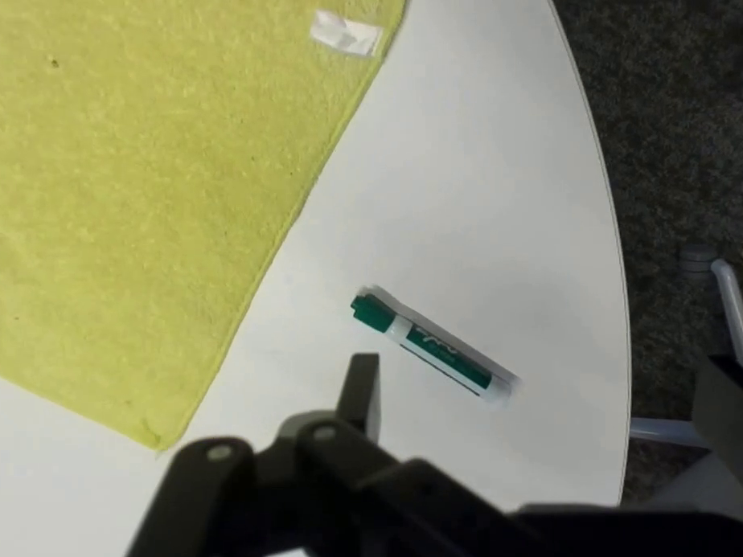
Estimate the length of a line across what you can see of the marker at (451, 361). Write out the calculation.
Actual size ≈ 12.2 cm
Opposite edges: (353, 299), (506, 397)
Apparent size = sqrt((506 - 353)^2 + (397 - 299)^2) = 182 px
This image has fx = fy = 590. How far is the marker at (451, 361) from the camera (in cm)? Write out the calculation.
Depth = focal length * actual size / apparent size = 590 * 12.2 / 182 = 39.5 cm
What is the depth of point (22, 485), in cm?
45.1
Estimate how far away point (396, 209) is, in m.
0.367
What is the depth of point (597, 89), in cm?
107.4
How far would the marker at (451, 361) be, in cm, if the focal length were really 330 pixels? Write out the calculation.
Depth = focal length * actual size / apparent size = 330 * 12.2 / 182 = 22.1 cm
